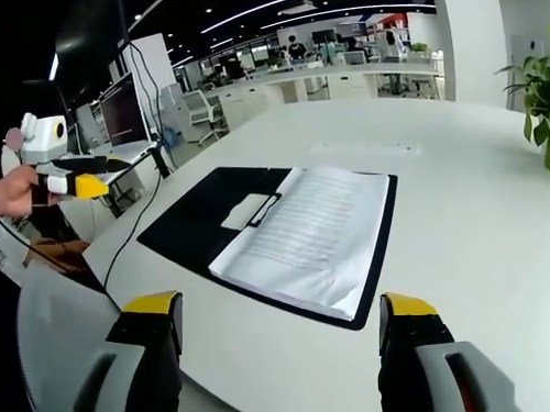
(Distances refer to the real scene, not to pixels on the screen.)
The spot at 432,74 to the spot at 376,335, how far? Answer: ~249cm.
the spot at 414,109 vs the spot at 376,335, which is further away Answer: The spot at 414,109.
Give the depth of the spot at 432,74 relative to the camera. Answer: ~162cm.
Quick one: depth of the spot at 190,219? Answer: ~47cm.
